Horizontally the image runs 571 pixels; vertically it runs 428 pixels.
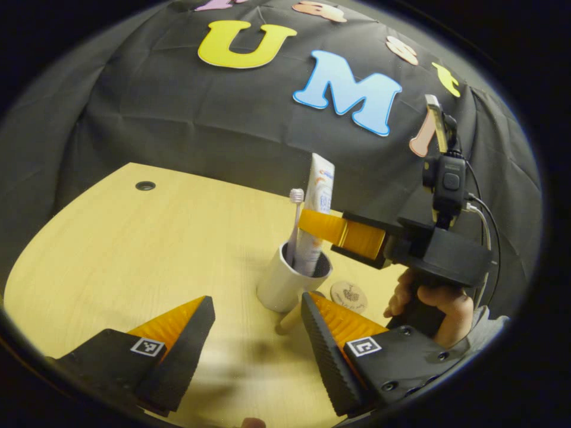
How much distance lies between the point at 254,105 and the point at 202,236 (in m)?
0.475

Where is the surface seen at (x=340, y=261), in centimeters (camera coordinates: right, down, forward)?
(14.2, 13.3, 45.4)

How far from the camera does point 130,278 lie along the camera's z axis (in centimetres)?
19.3

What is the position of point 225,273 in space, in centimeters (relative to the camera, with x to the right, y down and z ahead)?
(-9.7, 11.3, 28.9)

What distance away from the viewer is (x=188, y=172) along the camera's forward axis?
1.958ft

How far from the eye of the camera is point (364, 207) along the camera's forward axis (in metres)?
0.810

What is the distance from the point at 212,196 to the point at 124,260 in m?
0.326

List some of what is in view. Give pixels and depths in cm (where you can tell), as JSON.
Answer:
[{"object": "white toothpaste tube", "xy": [317, 196], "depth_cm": 21.8}, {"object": "white cylindrical cup", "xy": [284, 283], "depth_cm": 22.9}, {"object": "slim white toothbrush", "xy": [295, 223]}, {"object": "small round wooden coaster", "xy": [348, 296], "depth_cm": 34.5}, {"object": "pale wooden table", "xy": [124, 250], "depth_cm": 22.5}]

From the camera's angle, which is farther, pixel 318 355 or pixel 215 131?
pixel 215 131

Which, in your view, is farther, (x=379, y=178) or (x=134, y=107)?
(x=379, y=178)

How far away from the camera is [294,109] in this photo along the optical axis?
0.531 metres

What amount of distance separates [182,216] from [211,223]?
0.068 metres

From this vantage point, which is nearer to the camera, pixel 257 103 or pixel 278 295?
pixel 278 295

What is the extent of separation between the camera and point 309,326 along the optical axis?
0.111 meters

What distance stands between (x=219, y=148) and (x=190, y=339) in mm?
617

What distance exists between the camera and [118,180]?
0.380 meters

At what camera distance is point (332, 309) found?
11.8cm

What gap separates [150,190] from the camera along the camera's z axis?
406 millimetres
